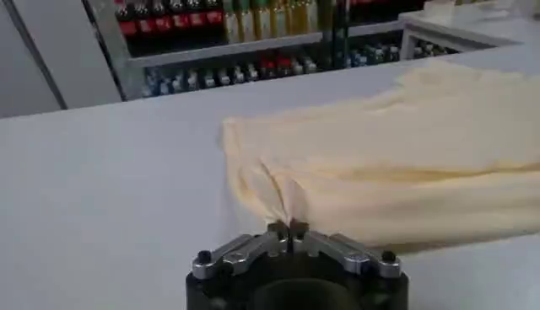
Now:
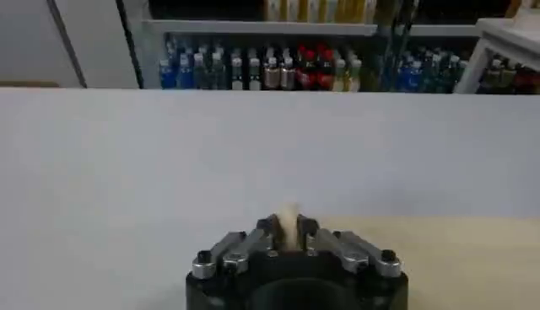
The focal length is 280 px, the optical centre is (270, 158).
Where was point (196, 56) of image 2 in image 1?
[174, 82]
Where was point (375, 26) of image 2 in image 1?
[320, 33]
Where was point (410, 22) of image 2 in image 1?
[346, 25]
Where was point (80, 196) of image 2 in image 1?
[108, 150]
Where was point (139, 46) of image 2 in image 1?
[124, 82]
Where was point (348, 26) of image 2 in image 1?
[298, 37]
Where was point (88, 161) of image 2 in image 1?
[108, 135]
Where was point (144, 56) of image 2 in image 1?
[129, 90]
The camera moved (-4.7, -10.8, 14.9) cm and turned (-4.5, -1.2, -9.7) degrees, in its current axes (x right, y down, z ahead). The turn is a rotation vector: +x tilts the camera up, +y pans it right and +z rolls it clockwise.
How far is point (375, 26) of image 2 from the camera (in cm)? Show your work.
Same point in image 1: (320, 33)
Lens distortion: small
Corrected for the turn = (320, 33) rotated by (4.5, 1.2, 9.7) degrees = (351, 16)
Parallax in x = 351 - 375 = -24 px
Pixels from centre = 351 - 270 = 81 px
Depth = (focal length * move right - pixels from centre * move ahead) / parallax = (280 * (-4.7) - 81 * 14.9) / (-24) = (-1316 - 1206.9) / (-24) = -2522.9 / (-24) = 105.1 cm
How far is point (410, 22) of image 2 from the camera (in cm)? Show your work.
Same point in image 1: (346, 25)
Lens distortion: small
Corrected for the turn = (346, 25) rotated by (4.5, 1.2, 9.7) degrees = (380, 12)
Parallax in x = 380 - 410 = -30 px
Pixels from centre = 380 - 270 = 110 px
Depth = (focal length * move right - pixels from centre * move ahead) / parallax = (280 * (-4.7) - 110 * 14.9) / (-30) = (-1316 - 1639) / (-30) = -2955 / (-30) = 98.5 cm
